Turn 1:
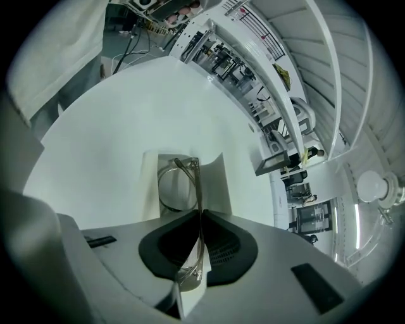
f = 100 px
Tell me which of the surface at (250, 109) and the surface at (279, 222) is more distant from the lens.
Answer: The surface at (250, 109).
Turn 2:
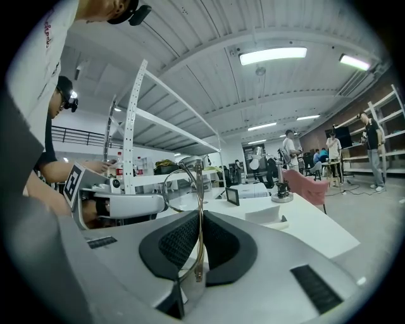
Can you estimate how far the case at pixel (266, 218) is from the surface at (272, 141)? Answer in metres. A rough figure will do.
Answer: Approximately 5.39 meters.
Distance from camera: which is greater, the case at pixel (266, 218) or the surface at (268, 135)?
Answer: The surface at (268, 135).
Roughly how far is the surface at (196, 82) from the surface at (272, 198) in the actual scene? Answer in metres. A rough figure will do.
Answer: Approximately 2.38 meters.
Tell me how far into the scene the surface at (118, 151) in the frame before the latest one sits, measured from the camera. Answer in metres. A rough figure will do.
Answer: Approximately 0.09 meters.
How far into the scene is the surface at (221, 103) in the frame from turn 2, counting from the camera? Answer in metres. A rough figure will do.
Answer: Approximately 2.53 meters.
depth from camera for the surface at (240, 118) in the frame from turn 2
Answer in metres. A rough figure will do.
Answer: Approximately 3.46 meters.
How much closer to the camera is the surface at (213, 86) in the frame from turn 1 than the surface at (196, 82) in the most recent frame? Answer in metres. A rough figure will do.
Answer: 1.36 meters.
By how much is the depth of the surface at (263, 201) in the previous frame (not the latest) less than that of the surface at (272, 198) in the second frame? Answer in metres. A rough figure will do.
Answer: 0.25 meters.
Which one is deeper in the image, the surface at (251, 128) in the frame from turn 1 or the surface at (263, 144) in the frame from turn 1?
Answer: The surface at (263, 144) in the frame from turn 1.
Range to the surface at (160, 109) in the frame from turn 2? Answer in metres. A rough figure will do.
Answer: Approximately 1.07 meters.
